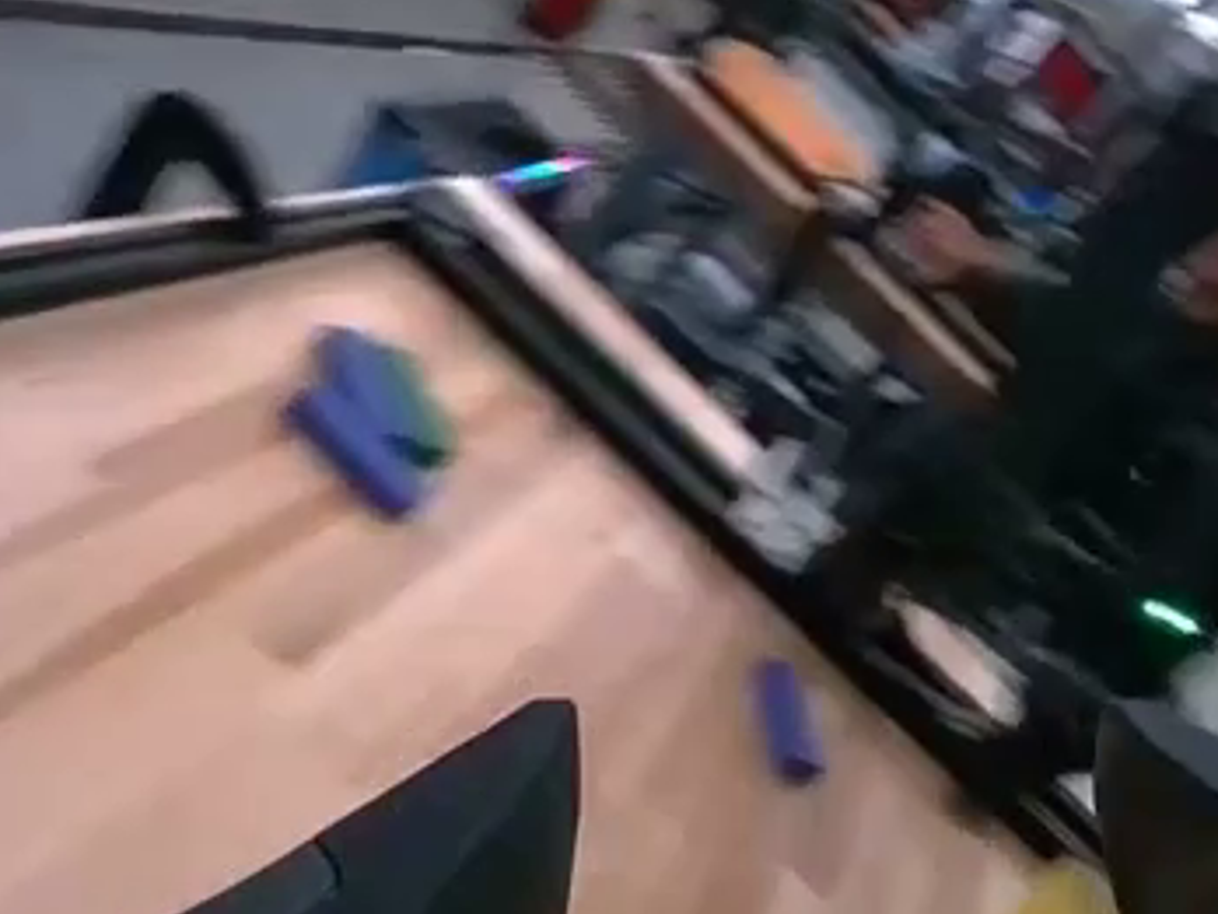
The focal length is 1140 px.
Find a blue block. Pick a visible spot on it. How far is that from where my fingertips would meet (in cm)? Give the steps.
Where the fingertips would meet: pixel (850, 757), depth ≈ 11.0 cm
Blue block: pixel (330, 421), depth ≈ 52.5 cm
Forward = object depth - fingertip depth = 52.5 - 11.0 = 41.5 cm
Right of the fingertips ≈ -20.2 cm
Down from the fingertips ≈ -8.3 cm
Total distance = sqrt(forward^2 + right^2 + down^2) = sqrt(41.5^2 + (-20.2)^2 + (-8.3)^2) = 46.9 cm
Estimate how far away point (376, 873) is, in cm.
7.0
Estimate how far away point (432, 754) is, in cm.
44.8
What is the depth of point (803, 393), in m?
2.936
